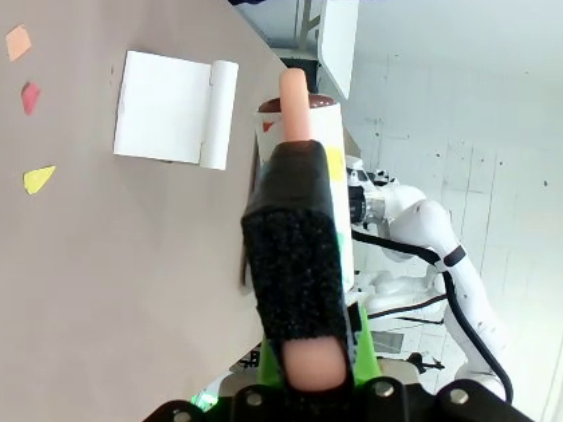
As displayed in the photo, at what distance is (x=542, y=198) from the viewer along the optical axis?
3.64m

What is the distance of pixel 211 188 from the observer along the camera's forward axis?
68.7cm

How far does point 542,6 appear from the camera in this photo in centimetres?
269.7

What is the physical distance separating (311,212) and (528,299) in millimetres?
4117

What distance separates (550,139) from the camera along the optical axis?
3640 millimetres

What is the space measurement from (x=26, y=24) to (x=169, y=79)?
172 millimetres

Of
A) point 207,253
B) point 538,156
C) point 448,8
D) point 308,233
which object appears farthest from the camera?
point 538,156

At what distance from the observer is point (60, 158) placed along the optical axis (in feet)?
1.23

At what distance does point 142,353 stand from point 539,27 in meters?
3.45

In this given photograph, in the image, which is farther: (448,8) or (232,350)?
(448,8)

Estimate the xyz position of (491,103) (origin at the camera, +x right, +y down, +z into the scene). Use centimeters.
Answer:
(180.1, -92.8, 383.8)

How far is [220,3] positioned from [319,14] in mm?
988

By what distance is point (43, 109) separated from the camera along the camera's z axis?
0.34 metres

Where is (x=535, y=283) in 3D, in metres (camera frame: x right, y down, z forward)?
(2.090, 0.594, 3.589)

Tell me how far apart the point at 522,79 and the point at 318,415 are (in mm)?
4363

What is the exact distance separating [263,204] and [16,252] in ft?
1.03

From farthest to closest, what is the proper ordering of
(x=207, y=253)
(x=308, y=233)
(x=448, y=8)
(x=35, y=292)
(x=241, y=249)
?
(x=448, y=8), (x=241, y=249), (x=207, y=253), (x=35, y=292), (x=308, y=233)

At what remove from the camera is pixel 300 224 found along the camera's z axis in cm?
9.2

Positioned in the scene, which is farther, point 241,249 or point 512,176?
point 512,176

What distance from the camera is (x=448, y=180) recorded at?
3.93 m

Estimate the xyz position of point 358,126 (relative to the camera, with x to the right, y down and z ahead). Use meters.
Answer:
(0.688, -0.757, 4.248)

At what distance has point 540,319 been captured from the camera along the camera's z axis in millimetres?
3538

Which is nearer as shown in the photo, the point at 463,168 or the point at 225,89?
the point at 225,89
